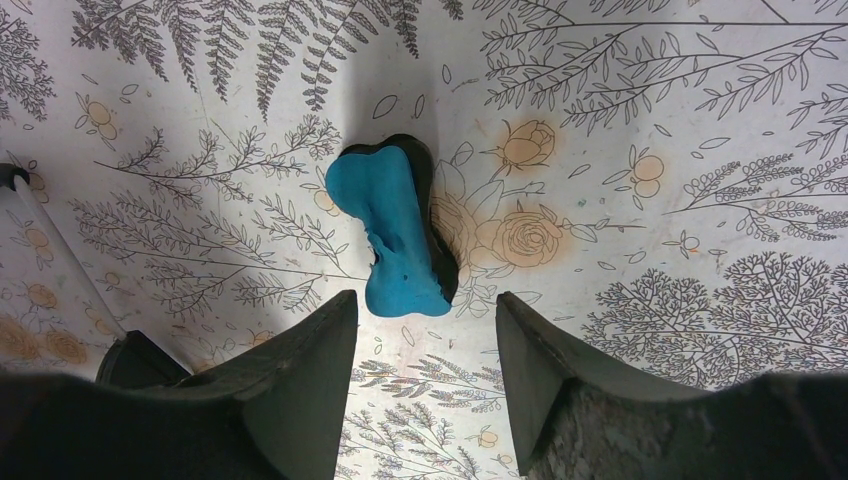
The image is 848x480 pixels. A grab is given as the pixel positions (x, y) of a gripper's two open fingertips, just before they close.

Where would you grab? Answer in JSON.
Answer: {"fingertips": [[353, 231], [460, 218]]}

